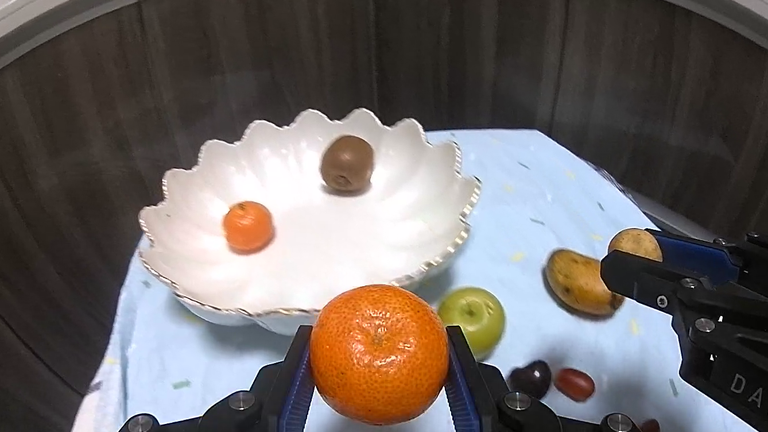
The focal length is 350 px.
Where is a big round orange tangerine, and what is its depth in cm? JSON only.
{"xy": [379, 353], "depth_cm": 9.2}
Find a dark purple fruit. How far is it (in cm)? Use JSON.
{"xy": [528, 377], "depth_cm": 19.0}
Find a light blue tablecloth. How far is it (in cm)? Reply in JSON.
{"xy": [527, 211], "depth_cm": 34.6}
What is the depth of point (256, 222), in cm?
29.0
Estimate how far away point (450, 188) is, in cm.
30.0
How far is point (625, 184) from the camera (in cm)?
45.6
